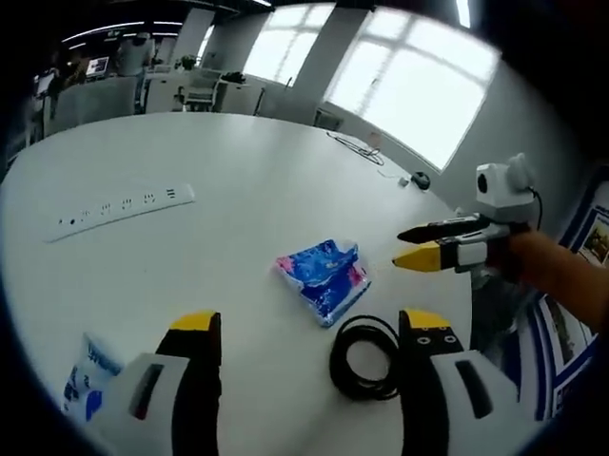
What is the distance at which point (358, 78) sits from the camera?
1929mm

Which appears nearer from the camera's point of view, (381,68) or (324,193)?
(324,193)

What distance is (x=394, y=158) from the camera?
1934mm

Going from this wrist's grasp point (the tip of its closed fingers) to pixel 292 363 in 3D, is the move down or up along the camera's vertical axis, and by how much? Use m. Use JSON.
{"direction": "down", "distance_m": 0.095}

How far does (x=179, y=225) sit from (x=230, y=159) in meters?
0.26

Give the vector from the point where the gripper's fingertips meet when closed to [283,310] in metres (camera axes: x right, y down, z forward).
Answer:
(-0.030, 0.050, 0.098)

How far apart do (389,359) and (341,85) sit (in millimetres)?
2771

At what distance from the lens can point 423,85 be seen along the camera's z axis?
1.49m

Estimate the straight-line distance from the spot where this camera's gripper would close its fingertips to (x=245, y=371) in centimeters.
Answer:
11.2

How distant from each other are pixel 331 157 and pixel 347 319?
0.68 m

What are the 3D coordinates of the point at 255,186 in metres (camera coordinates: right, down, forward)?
(-0.112, -0.081, 0.396)

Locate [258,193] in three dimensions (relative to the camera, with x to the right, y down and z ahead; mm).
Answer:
(-102, -65, 381)

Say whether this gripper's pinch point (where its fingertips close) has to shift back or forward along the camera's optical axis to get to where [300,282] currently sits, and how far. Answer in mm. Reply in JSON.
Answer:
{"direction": "forward", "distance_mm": 95}

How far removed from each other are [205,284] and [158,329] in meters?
0.08

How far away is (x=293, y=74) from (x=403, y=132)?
2.00 meters

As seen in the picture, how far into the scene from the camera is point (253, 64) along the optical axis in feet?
9.64

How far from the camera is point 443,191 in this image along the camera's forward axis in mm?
1670

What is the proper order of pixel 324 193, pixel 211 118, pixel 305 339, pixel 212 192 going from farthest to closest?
1. pixel 211 118
2. pixel 324 193
3. pixel 212 192
4. pixel 305 339

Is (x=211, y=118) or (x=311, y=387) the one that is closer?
(x=311, y=387)

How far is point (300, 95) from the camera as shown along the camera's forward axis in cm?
244.2

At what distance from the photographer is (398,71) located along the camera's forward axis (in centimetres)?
160.1

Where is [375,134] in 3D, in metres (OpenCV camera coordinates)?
(0.541, -0.763, 1.478)

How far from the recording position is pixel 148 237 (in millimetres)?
204

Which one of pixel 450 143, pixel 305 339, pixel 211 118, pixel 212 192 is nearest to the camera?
pixel 305 339

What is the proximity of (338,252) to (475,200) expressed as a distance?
1.96 metres

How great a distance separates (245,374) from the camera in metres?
0.15
